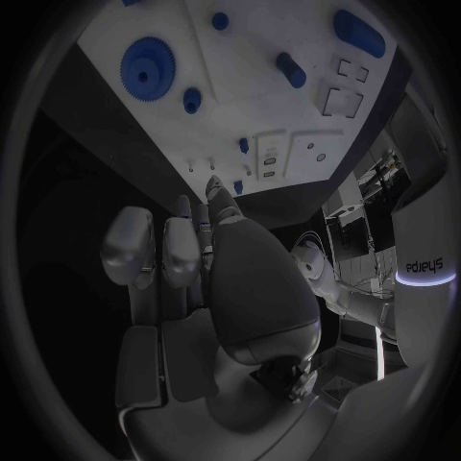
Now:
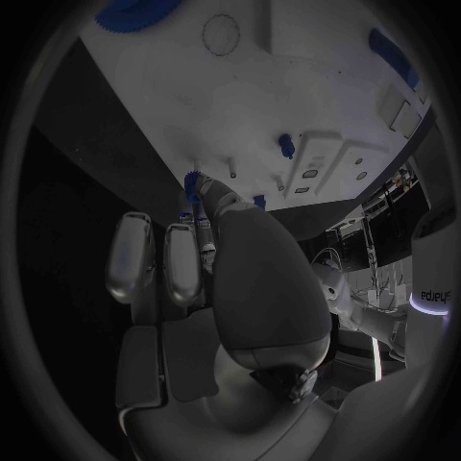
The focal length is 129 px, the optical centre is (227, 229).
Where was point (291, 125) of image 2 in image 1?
[244, 132]
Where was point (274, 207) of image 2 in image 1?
[251, 191]
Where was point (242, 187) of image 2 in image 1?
[223, 175]
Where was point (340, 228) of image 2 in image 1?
[339, 215]
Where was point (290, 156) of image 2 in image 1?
[246, 151]
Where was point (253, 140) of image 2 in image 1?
[222, 145]
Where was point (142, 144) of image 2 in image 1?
[157, 153]
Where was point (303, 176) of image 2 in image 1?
[265, 163]
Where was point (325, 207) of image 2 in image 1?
[300, 189]
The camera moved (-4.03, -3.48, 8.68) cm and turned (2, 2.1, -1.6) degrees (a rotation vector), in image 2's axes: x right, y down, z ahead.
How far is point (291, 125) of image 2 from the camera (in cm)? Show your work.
In image 1: (244, 132)
Lens distortion: too large to triangulate
Depth by eye ≈ 10.5 cm
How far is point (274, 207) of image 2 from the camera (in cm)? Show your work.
In image 1: (251, 191)
Lens distortion: too large to triangulate
Depth by eye ≈ 26.2 cm
